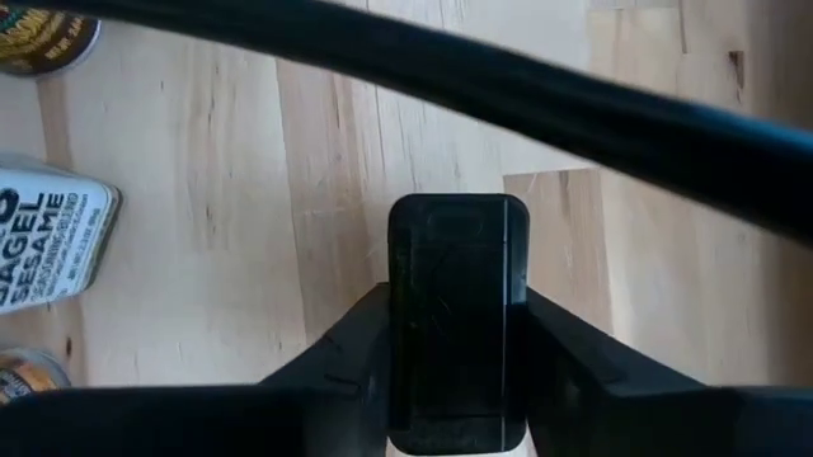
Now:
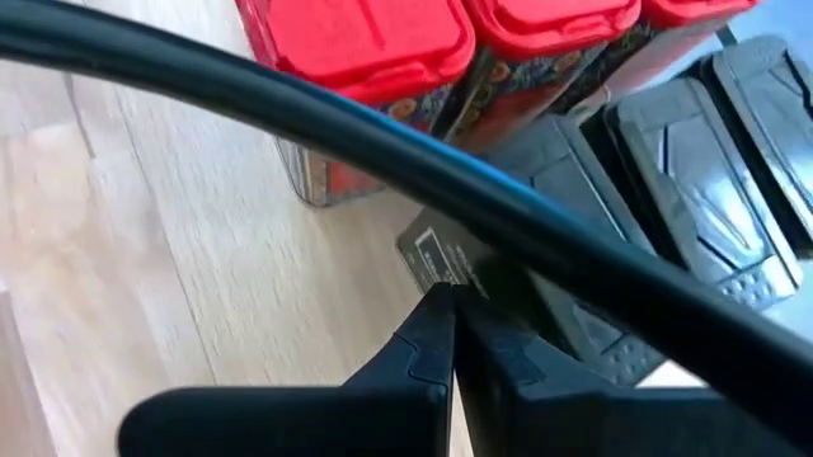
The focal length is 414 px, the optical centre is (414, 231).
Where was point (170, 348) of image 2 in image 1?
[707, 261]
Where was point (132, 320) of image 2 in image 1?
[684, 225]
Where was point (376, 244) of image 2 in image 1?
out of view
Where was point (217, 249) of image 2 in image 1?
out of view
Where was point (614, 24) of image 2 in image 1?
out of view
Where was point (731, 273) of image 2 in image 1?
out of view
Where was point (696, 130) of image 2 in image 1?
out of view
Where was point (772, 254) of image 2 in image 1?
out of view
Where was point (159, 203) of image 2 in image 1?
out of view
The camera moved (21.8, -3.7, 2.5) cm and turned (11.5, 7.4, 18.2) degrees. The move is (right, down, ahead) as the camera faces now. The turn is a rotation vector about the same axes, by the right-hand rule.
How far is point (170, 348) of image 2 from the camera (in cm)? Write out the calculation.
In image 1: (707, 261)
Lens distortion: small
Without the rotation = (707, 261) rotated by (-11.5, -7.4, -18.2) degrees = (644, 259)
Shift in x = 644 - 170 = 474 px
Pixels from centre = 644 - 414 = 230 px
Depth = (focal length * move right - pixels from centre * move ahead) / shift = (414 * 21.8 - 230 * 2.5) / 474 = (9025.2 - 575) / 474 = 8450.2 / 474 = 17.8 cm
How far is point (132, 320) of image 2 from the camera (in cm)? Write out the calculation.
In image 1: (684, 225)
Lens distortion: small
Without the rotation = (684, 225) rotated by (-11.5, -7.4, -18.2) degrees = (612, 234)
Shift in x = 612 - 132 = 480 px
Pixels from centre = 612 - 414 = 198 px
Depth = (focal length * move right - pixels from centre * move ahead) / shift = (414 * 21.8 - 198 * 2.5) / 480 = (9025.2 - 495) / 480 = 8530.2 / 480 = 17.8 cm
